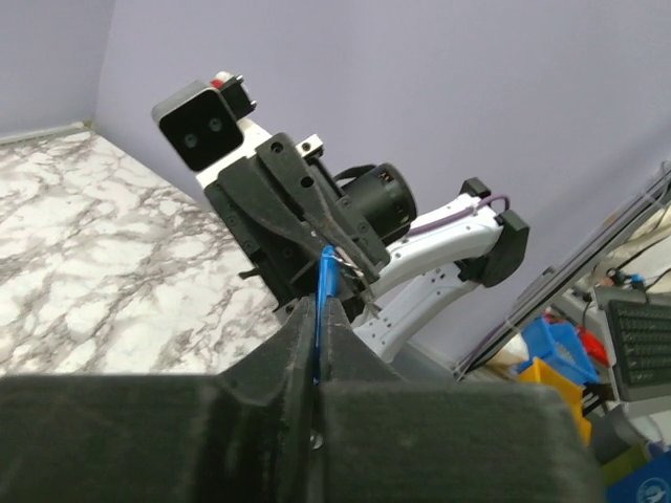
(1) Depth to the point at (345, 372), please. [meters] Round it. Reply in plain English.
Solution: Its depth is about 0.08 metres.
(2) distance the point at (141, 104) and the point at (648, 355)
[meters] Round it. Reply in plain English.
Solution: About 1.08 metres.
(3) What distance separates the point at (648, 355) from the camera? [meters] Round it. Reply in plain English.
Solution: I'd estimate 0.63 metres.
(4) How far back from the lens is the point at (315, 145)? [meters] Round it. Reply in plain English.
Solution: I'd estimate 0.26 metres.
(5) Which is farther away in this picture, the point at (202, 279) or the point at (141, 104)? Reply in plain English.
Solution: The point at (141, 104) is further.
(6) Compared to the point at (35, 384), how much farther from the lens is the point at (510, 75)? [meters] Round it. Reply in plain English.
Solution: That's about 0.64 metres.
